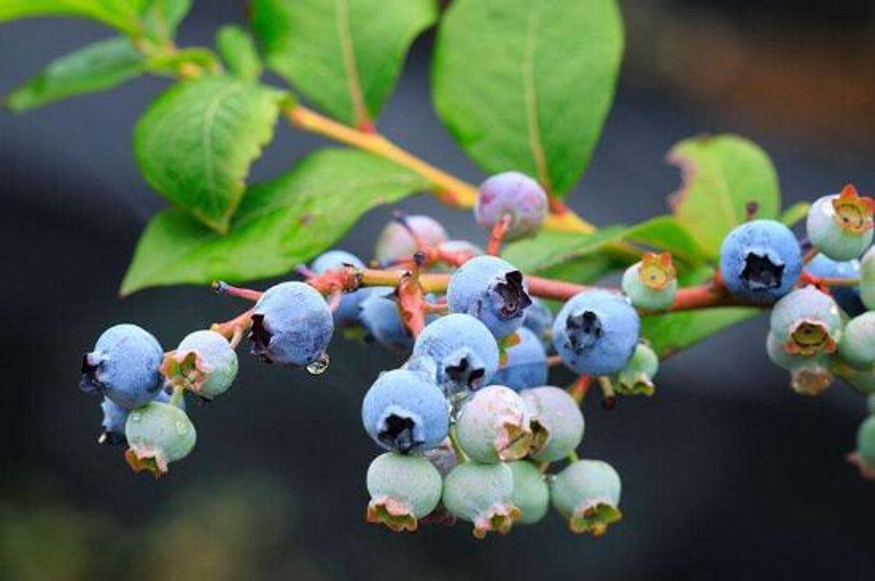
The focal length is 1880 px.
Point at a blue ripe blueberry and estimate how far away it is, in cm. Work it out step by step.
Location: (597, 333)
Edge pixels: (565, 363), (627, 301)
Span in pixels = √((627 - 565)² + (363 - 301)²) = 88 px
True span ≈ 1.4 cm
Depth = focal length × true span / span in pixels = 1880 × 1.4 / 88 = 29.9 cm
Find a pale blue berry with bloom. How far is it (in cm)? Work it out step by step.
Location: (124, 366)
Edge pixels: (88, 392), (158, 343)
Span in pixels = √((158 - 88)² + (392 - 343)²) = 85 px
True span ≈ 1.3 cm
Depth = focal length × true span / span in pixels = 1880 × 1.3 / 85 = 28.8 cm
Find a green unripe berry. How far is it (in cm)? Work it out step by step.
Location: (401, 491)
Edge pixels: (385, 524), (419, 456)
Span in pixels = √((419 - 385)² + (524 - 456)²) = 76 px
True span ≈ 1.1 cm
Depth = focal length × true span / span in pixels = 1880 × 1.1 / 76 = 27.2 cm
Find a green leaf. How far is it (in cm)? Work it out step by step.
Location: (271, 223)
Edge pixels: (121, 287), (411, 172)
Span in pixels = √((411 - 121)² + (287 - 172)²) = 312 px
True span ≈ 6.3 cm
Depth = focal length × true span / span in pixels = 1880 × 6.3 / 312 = 38.0 cm
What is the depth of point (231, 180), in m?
0.37
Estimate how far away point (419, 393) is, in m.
0.28
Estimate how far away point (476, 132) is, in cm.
42.4
